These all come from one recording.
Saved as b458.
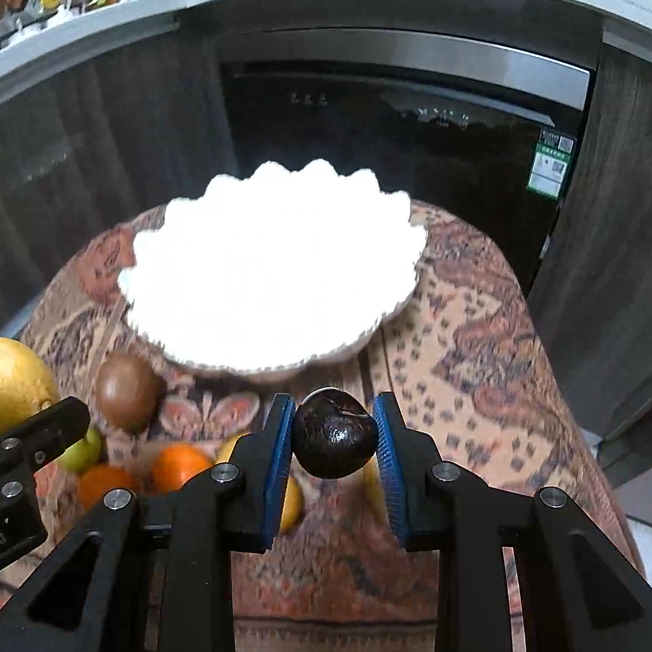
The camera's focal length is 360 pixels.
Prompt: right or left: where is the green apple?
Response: left

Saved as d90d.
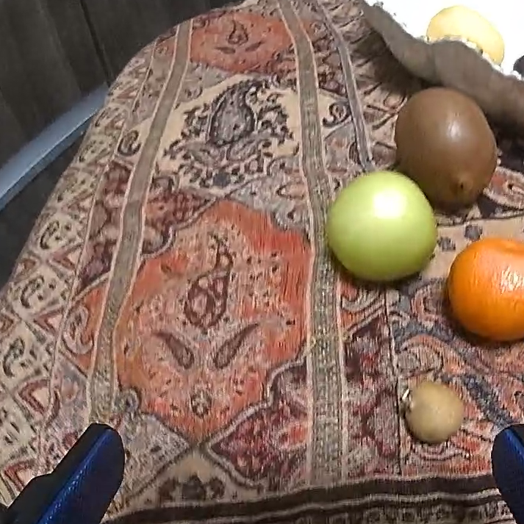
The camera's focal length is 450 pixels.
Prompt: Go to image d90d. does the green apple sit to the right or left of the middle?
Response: right

